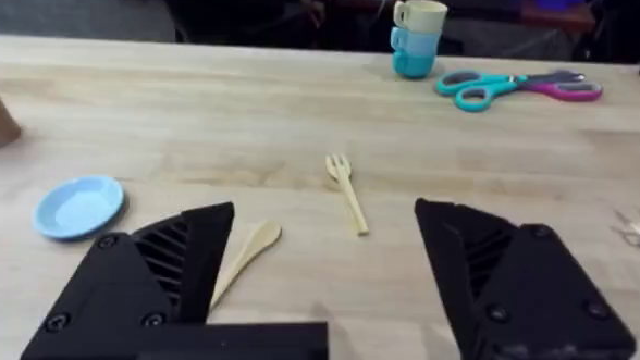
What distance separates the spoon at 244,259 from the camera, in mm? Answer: The spoon at 244,259 sits about 351 mm away.
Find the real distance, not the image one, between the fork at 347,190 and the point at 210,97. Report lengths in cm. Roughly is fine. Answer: I'd say 25 cm.
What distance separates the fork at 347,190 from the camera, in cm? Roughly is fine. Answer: About 41 cm from the camera.
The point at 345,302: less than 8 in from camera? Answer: No.
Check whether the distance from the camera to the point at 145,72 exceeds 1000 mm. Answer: No.
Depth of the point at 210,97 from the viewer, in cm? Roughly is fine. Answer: It's 54 cm away.
